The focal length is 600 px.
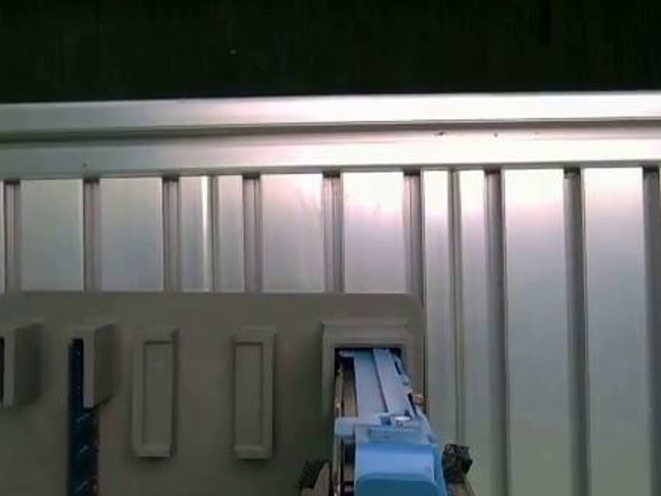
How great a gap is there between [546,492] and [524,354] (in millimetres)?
69

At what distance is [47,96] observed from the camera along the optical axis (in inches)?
44.29

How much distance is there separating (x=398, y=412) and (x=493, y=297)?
14.0 cm

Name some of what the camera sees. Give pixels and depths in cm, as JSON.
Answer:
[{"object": "disk", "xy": [394, 469], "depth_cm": 12.5}, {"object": "stand", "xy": [165, 316], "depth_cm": 28.6}]

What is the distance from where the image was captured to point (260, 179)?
0.294 meters

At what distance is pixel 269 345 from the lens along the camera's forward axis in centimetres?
28.0

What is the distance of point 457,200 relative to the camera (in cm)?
29.3

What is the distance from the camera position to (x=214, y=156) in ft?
0.963

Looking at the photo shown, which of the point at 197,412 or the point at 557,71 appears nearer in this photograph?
the point at 197,412

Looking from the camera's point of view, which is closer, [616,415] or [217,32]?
[616,415]

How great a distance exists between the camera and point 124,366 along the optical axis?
0.284 m

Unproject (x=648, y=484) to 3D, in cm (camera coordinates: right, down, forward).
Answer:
(15.7, 11.7, 29.2)

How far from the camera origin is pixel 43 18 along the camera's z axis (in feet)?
3.677

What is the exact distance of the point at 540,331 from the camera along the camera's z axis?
29.3 centimetres

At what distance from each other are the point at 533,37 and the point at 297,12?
0.444 metres

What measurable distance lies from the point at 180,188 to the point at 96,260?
0.180 ft

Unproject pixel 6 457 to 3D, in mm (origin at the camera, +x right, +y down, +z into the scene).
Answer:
(-155, 100, 290)
